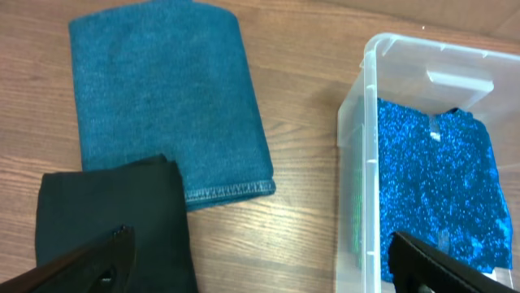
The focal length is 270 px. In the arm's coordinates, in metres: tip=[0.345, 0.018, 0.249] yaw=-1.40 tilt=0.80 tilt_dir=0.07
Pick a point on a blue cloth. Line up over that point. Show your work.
Blue cloth: at (165, 94)
Where the gripper would land: (238, 241)
Gap right in the image ≈ -0.101 m
Gap up in the image ≈ 0.175 m
Image right, in the arm's axes = (cos(yaw), sin(yaw)) = (cos(-1.40), sin(-1.40)) = (0.170, -0.985)
Image up, in the arm's axes = (-sin(yaw), cos(yaw)) = (0.985, 0.170)
Move = gap right * image right + gap up * image up = -0.101 * (0.170, -0.985) + 0.175 * (0.985, 0.170) = (0.155, 0.129) m
New position = tip + move = (0.345, 0.018) + (0.155, 0.129) = (0.500, 0.147) m
Distance to move = sqrt(0.155^2 + 0.129^2) = 0.202 m
Lined up to begin with (within 0.02 m)? 0.202 >= 0.02, so no
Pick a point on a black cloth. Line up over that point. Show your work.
Black cloth: at (91, 202)
Where the gripper would land: (238, 241)
Gap right in the image ≈ -0.150 m
Gap up in the image ≈ 0.035 m
Image right, in the arm's axes = (cos(yaw), sin(yaw)) = (cos(-1.40), sin(-1.40)) = (0.170, -0.985)
Image up, in the arm's axes = (-sin(yaw), cos(yaw)) = (0.985, 0.170)
Move = gap right * image right + gap up * image up = -0.150 * (0.170, -0.985) + 0.035 * (0.985, 0.170) = (0.009, 0.154) m
New position = tip + move = (0.345, 0.018) + (0.009, 0.154) = (0.354, 0.172) m
Distance to move = sqrt(0.009^2 + 0.154^2) = 0.154 m
Lined up to begin with (within 0.02 m)? 0.154 >= 0.02, so no
